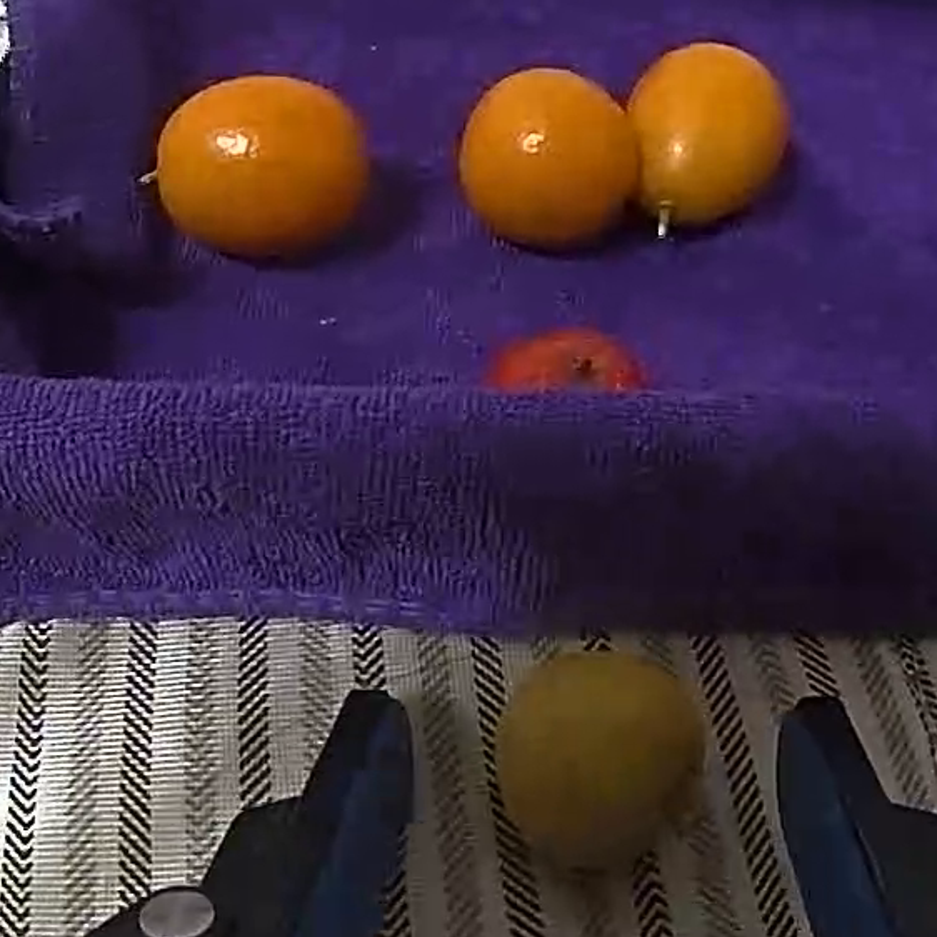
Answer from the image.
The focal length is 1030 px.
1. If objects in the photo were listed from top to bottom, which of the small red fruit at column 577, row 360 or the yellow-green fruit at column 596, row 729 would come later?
The yellow-green fruit
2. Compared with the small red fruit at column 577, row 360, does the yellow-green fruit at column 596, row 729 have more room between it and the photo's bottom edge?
No
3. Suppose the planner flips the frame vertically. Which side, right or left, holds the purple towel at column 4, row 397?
Left
